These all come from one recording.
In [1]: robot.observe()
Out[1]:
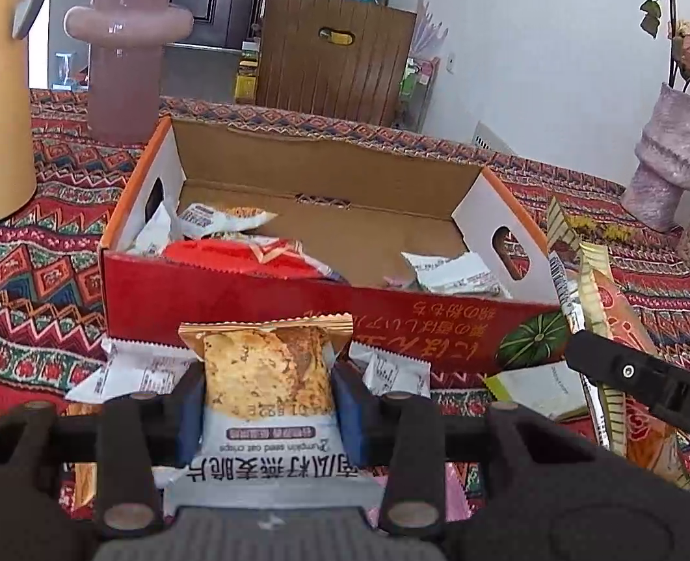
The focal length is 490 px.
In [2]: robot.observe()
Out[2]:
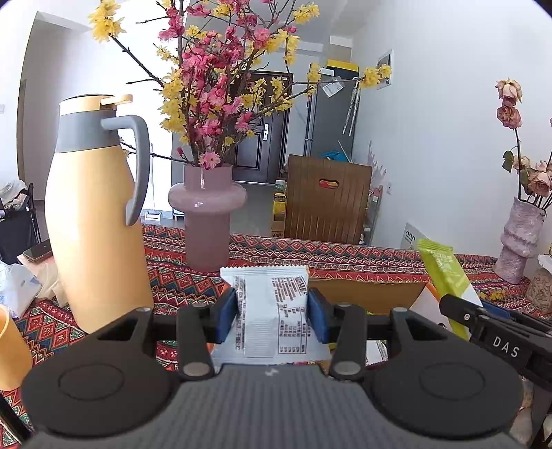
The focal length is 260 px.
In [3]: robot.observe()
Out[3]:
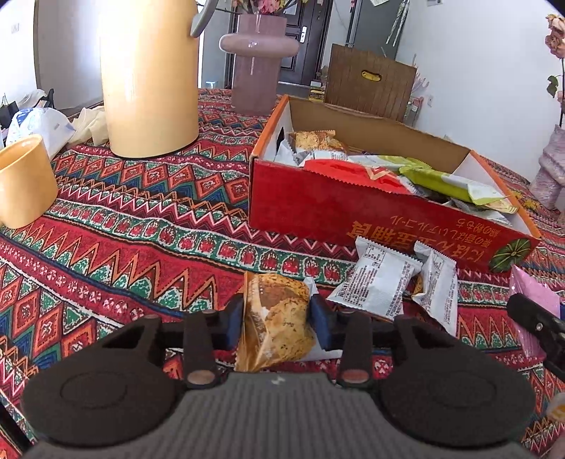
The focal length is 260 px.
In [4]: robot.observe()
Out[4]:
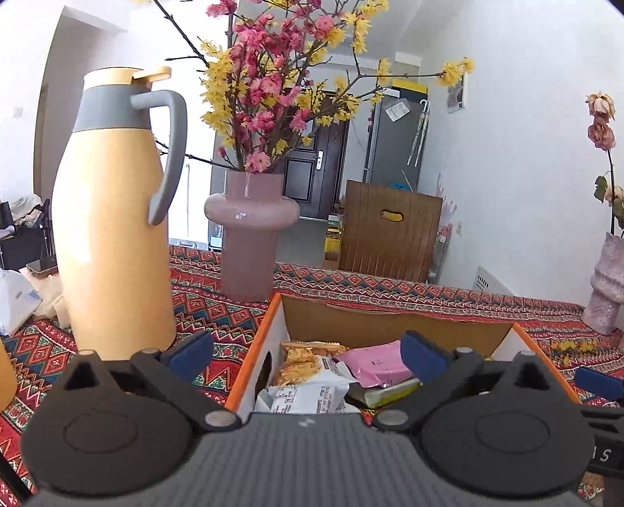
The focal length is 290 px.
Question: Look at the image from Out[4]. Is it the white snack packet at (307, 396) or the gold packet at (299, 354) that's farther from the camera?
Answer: gold packet

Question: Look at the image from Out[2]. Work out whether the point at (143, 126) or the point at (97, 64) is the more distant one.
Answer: point at (97, 64)

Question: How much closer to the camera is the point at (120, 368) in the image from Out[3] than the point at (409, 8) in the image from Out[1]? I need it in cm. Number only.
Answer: 234.3

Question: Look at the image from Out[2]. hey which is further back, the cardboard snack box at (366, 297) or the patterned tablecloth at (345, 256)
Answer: patterned tablecloth

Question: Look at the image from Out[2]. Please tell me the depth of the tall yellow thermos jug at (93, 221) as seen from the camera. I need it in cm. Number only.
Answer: 23.8

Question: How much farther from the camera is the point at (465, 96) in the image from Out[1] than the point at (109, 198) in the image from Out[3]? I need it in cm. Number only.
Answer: 153.0

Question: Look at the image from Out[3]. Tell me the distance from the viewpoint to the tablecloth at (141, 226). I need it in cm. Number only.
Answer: 22.0

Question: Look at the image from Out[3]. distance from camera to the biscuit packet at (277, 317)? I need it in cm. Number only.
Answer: 12.3

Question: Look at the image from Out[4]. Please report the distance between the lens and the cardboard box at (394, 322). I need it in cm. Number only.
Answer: 34.0

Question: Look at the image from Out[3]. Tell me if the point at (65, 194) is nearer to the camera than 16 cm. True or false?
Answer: false

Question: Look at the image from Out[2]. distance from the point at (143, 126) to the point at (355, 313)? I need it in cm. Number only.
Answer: 25.9

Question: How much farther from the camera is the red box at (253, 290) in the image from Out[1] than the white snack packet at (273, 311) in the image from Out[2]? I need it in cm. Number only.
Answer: 13.8

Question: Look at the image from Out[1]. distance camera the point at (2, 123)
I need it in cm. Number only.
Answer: 30.1

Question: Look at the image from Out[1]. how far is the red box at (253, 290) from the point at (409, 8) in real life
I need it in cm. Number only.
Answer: 265.2

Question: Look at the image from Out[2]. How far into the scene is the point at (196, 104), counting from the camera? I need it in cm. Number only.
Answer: 31.3

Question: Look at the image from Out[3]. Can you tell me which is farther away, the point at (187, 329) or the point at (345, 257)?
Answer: point at (345, 257)

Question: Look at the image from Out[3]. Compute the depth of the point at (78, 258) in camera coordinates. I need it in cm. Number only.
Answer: 18.2

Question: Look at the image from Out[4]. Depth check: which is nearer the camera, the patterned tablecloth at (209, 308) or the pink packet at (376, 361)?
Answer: pink packet

